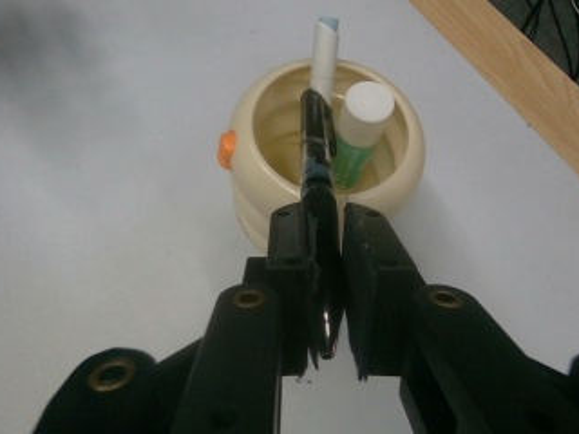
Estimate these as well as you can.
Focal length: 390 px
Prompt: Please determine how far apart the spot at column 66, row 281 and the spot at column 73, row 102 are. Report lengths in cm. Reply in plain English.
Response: Roughly 14.5 cm.

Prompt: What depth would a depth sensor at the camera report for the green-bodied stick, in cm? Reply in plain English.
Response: 20.2 cm, roughly.

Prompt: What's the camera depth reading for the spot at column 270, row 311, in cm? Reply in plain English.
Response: 6.8 cm from the camera.

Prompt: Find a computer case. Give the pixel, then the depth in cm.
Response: I can't answer that: there isn't a computer case in the photo.

